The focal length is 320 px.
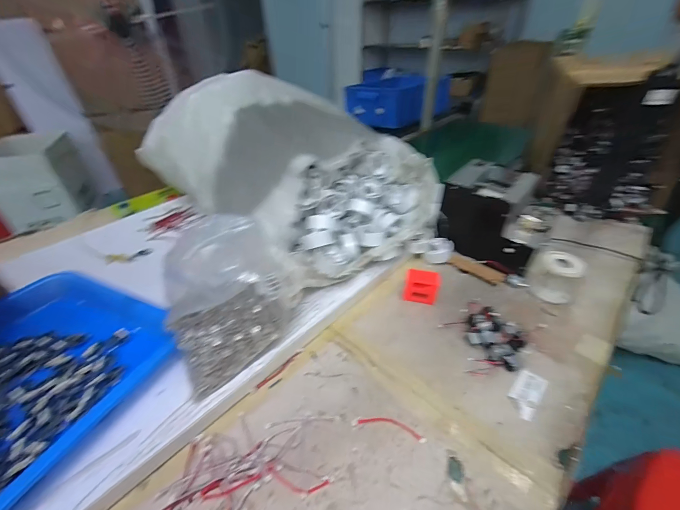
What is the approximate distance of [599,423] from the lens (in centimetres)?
133.7

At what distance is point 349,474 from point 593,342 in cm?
38.5

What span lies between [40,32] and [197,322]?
8.582 feet

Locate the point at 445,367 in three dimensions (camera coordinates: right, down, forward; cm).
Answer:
(14.6, 15.6, 43.9)

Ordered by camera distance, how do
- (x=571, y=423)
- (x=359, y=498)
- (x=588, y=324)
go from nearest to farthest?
(x=359, y=498)
(x=571, y=423)
(x=588, y=324)

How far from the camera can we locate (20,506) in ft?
1.030

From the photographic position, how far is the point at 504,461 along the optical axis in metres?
0.349

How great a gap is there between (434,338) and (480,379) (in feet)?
0.271

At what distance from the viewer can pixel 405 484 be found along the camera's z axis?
13.25 inches

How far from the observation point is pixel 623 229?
0.668 m

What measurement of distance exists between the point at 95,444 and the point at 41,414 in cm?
9.2

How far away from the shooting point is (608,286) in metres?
0.560

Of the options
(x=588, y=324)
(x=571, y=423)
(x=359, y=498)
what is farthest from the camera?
(x=588, y=324)

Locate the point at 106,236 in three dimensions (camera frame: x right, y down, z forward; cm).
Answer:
(-56.7, -4.6, 76.2)

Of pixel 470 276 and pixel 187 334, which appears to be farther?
pixel 470 276

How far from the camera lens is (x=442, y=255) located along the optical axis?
1.987 ft

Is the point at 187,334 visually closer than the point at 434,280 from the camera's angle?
Yes

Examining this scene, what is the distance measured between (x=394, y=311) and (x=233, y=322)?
260 mm

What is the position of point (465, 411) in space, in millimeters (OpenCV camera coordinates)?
(155, 195, 392)

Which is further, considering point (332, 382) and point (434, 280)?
point (434, 280)

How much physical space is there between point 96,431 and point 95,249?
1.769 feet

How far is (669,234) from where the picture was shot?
1831 mm

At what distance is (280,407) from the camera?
41.3 centimetres
